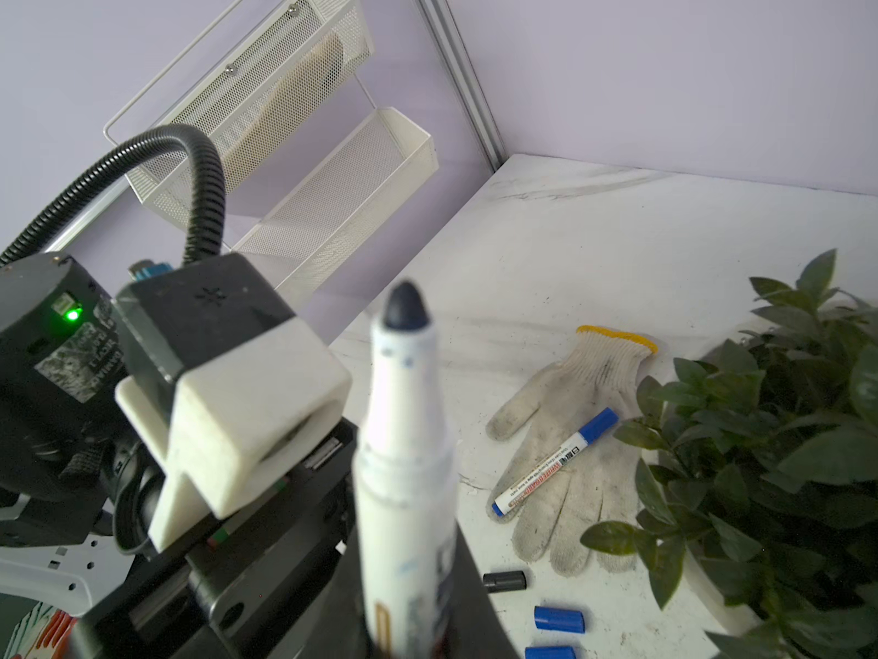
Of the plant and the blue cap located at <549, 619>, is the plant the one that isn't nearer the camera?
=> no
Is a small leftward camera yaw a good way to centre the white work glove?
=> no
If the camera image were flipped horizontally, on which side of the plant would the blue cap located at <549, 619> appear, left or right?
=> right
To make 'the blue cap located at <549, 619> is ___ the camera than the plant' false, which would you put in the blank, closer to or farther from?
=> closer to
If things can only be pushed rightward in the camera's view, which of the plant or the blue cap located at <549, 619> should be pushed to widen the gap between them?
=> the plant
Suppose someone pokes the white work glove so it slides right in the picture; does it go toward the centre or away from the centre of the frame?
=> away from the centre
